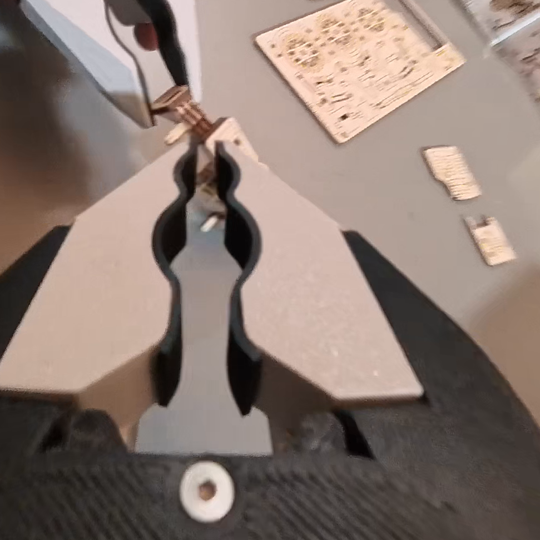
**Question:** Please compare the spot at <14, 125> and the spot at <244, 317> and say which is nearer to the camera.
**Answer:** spot at <244, 317>

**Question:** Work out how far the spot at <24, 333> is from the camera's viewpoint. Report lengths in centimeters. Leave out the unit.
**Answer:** 7.1

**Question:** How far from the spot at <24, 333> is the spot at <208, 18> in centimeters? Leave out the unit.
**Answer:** 26.0

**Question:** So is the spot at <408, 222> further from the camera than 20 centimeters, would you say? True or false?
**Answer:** true

